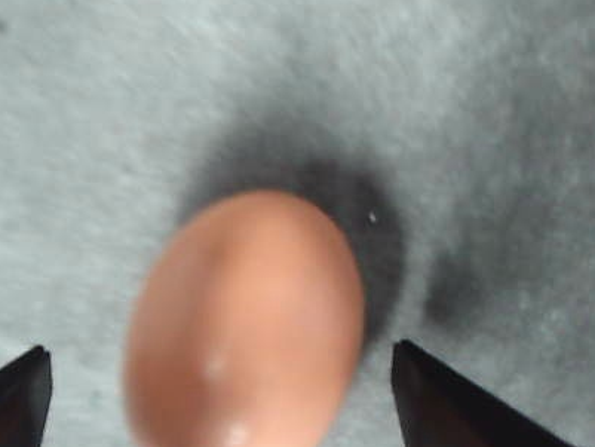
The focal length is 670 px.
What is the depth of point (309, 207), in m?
0.12
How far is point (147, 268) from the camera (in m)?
0.16
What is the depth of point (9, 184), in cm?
16.8
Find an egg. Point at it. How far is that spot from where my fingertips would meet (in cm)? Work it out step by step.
Where the fingertips would meet: pixel (226, 365), depth ~ 12.3 cm
Egg: pixel (247, 331), depth ~ 11.2 cm
Forward = object depth - fingertip depth = 11.2 - 12.3 = -1.1 cm
Right of the fingertips ~ 0.3 cm
Down from the fingertips ~ -0.8 cm
Distance = sqrt(forward**2 + right**2 + down**2) = sqrt((-1.1)**2 + 0.3**2 + (-0.8)**2) = 1.4 cm
